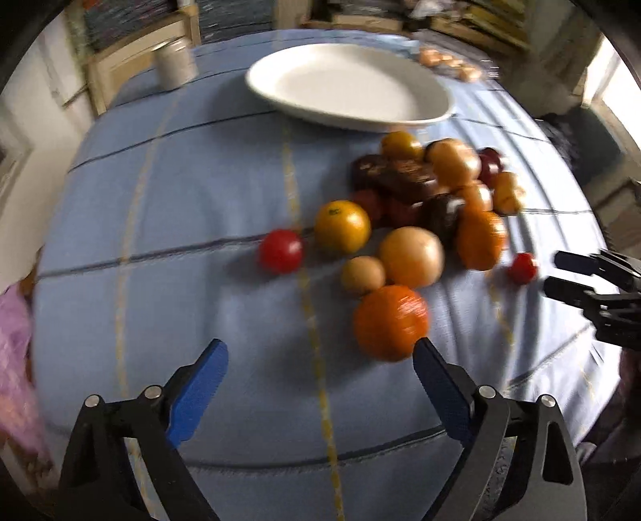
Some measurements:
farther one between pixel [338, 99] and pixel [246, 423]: pixel [338, 99]
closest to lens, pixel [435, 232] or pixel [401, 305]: pixel [401, 305]
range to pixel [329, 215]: 5.7 in
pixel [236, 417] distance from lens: 5.2 in
